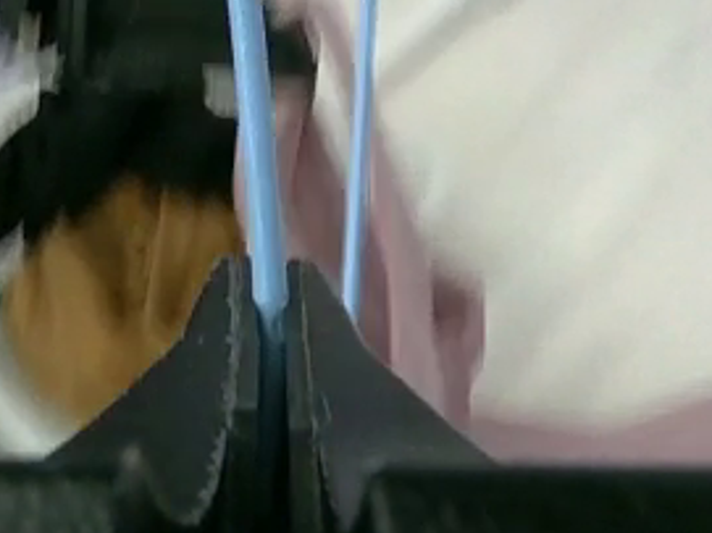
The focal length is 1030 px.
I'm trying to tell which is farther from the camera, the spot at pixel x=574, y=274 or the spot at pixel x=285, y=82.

the spot at pixel x=574, y=274

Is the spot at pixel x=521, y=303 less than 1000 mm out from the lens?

yes

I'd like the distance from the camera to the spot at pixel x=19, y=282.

588 mm

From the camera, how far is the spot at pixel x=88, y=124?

561 mm

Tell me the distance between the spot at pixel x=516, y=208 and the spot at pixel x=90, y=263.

275 mm

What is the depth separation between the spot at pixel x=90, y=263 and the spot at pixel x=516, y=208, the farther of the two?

108 mm

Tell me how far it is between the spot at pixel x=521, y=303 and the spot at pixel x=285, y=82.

308 mm

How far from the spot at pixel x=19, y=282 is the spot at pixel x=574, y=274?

325 mm

